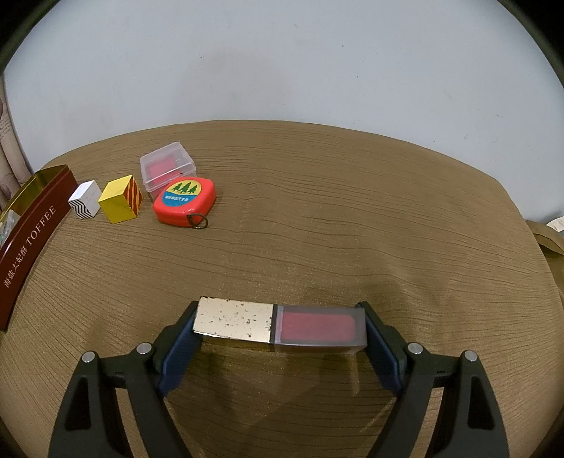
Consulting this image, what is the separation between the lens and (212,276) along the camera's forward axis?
11.9 centimetres

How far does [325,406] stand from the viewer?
0.075 m

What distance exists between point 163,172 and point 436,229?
0.229 meters

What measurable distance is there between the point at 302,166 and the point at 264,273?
114 millimetres

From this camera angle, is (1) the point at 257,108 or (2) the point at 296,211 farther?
(1) the point at 257,108

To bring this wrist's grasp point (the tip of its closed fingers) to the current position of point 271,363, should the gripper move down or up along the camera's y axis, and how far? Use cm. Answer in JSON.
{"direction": "down", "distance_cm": 2.1}

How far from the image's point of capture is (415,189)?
0.571ft

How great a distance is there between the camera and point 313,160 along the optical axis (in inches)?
7.76

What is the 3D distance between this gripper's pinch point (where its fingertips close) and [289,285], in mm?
19

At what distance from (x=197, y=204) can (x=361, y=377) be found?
0.462 feet

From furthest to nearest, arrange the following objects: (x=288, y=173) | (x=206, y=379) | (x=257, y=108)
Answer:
(x=257, y=108) → (x=288, y=173) → (x=206, y=379)

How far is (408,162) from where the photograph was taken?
20.7cm

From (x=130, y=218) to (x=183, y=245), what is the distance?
0.221 feet

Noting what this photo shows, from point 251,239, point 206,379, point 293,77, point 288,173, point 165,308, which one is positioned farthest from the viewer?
point 293,77

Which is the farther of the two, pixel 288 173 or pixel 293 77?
pixel 293 77

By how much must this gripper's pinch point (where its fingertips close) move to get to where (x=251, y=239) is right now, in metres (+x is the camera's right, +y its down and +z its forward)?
(-0.019, -0.038, 0.007)

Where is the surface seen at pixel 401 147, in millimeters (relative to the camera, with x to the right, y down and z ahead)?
(163, -126, 234)

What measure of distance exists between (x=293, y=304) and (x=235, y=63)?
11.81 inches

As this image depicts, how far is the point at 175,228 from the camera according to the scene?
142 millimetres

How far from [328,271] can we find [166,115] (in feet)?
1.156

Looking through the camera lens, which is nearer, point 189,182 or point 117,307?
point 117,307

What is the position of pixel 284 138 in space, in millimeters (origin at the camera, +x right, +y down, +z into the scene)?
(6, -118, 227)

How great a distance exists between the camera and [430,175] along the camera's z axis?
194mm

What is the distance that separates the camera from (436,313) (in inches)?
3.94

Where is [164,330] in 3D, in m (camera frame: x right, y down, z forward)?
(-0.049, 0.038, 0.077)

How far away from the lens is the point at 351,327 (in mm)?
87

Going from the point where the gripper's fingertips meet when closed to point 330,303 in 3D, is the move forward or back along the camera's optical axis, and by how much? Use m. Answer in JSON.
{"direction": "back", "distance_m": 0.020}
